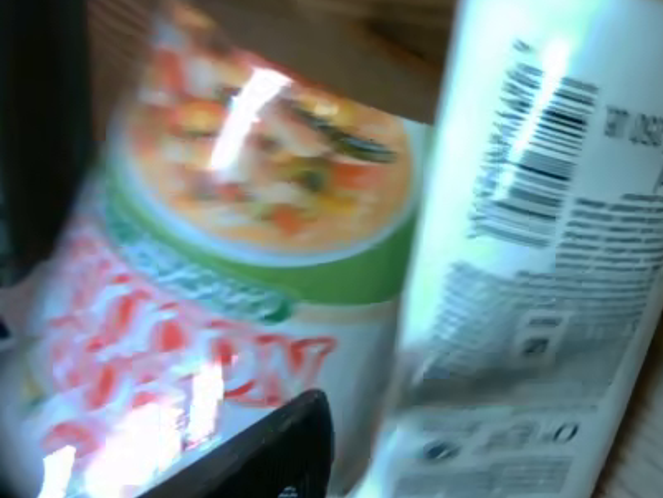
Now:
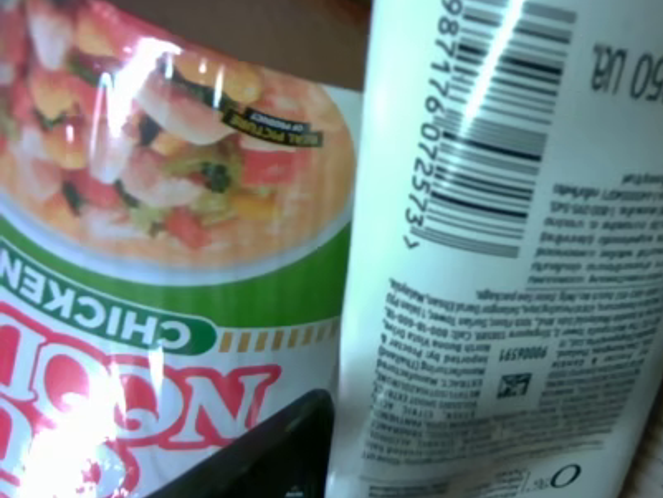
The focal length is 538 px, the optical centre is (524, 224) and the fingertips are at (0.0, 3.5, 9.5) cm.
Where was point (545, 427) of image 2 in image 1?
[554, 386]
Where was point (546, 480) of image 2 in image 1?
[551, 434]
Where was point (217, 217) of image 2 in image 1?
[308, 214]
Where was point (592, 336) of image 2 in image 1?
[594, 313]
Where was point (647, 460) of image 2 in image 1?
[631, 435]
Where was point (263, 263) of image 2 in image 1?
[336, 253]
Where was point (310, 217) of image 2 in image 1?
[375, 218]
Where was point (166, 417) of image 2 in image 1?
[243, 375]
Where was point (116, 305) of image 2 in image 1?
[219, 280]
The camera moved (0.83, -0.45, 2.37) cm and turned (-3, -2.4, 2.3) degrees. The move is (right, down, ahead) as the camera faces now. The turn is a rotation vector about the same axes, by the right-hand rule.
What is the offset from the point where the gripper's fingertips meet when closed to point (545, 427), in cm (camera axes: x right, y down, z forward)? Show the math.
Same point in image 1: (554, 386)
Lens distortion: small
Corrected for the turn = (554, 386) rotated by (3, 2.4, -2.3) degrees = (582, 354)
Shift in y = 354 - 427 = -73 px
Pixels from centre = 354 - 224 = 130 px
Depth = (focal length * move down - pixels from centre * move ahead) / shift = (538 * (-0.45) - 130 * 2.37) / (-73) = (-242.1 - 308.1) / (-73) = -550.2 / (-73) = 7.5 cm
Right of the camera = (x - centre x) * depth / focal length = (545 - 524) * 7.5 / 538 = 0.3 cm
Down from the camera = (y - centre y) * depth / focal length = (427 - 224) * 7.5 / 538 = 2.8 cm
From the fingertips = (right, down, depth) - fingertips = (0.3, 2.8, 7.5) - (0.0, 3.5, 9.5) = (0.3, -0.7, -2.0) cm
Between the fingers? maybe
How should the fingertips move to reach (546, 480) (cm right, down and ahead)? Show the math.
Same point in image 1: (551, 434)
Lens distortion: small
Corrected for the turn = (551, 434) rotated by (3, 2.4, -2.3) degrees = (581, 401)
Shift in y = 401 - 480 = -79 px
Pixels from centre = 401 - 224 = 177 px
Depth = (focal length * move down - pixels from centre * move ahead) / shift = (538 * (-0.45) - 177 * 2.37) / (-79) = (-242.1 - 419.49) / (-79) = -661.59 / (-79) = 8.4 cm
Right of the camera = (x - centre x) * depth / focal length = (546 - 524) * 8.4 / 538 = 0.3 cm
Down from the camera = (y - centre y) * depth / focal length = (480 - 224) * 8.4 / 538 = 4.0 cm
From the fingertips = (right, down, depth) - fingertips = (0.3, 4.0, 8.4) - (0.0, 3.5, 9.5) = (0.3, 0.5, -1.1) cm
Between the fingers? yes
